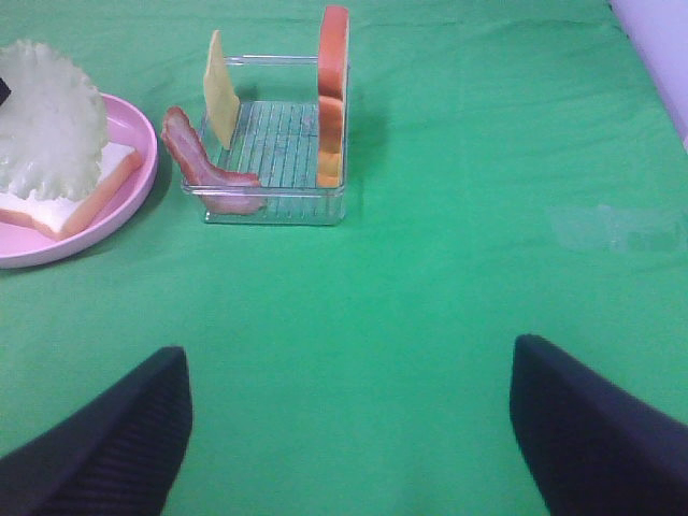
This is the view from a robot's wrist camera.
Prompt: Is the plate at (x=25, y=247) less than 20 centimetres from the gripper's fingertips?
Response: No.

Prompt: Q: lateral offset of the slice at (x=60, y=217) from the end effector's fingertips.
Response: Left 22.5 centimetres.

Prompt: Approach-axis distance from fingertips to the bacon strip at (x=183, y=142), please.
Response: 33.6 centimetres.

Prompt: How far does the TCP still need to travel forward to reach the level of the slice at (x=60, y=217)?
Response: 32.5 centimetres.

